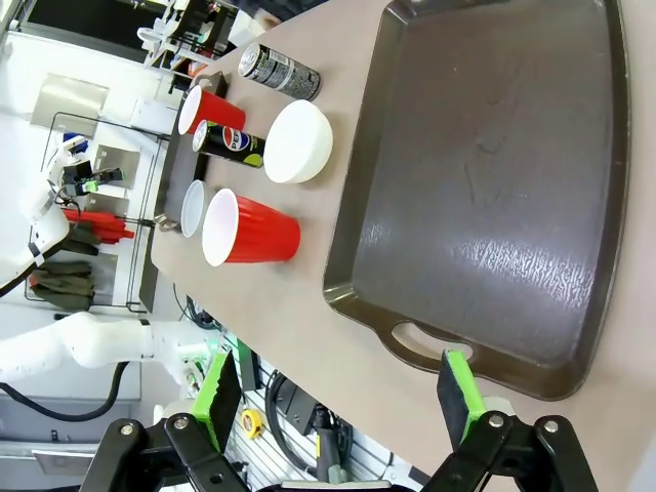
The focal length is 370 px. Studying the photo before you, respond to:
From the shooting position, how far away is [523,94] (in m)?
0.28

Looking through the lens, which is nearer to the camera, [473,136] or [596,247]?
[596,247]

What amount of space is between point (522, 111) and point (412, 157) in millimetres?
126

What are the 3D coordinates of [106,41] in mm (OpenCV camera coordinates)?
(-2166, -2055, 2729)

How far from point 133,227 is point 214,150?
3365 millimetres

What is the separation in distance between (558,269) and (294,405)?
1.856 ft

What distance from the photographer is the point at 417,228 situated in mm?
359

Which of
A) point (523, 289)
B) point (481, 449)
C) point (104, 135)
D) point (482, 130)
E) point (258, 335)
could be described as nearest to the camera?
point (481, 449)

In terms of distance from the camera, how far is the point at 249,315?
1.895ft

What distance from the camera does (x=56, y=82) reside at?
2572mm

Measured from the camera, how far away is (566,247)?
0.25m

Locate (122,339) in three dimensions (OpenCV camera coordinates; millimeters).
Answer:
(-522, 219, 824)

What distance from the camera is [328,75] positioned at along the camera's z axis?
50.4 cm

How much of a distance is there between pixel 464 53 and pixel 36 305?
13.443 ft

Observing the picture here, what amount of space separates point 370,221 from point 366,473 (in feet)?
1.38

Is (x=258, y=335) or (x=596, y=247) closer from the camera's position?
(x=596, y=247)

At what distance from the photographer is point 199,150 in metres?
0.54

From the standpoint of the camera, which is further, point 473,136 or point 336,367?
point 336,367

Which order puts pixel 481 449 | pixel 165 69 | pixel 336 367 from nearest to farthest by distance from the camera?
pixel 481 449
pixel 336 367
pixel 165 69

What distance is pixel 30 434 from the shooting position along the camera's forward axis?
2904mm

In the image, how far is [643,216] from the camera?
204mm

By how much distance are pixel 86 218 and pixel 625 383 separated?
3742mm

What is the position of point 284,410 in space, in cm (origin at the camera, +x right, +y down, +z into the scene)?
(-9.0, 31.6, 69.9)
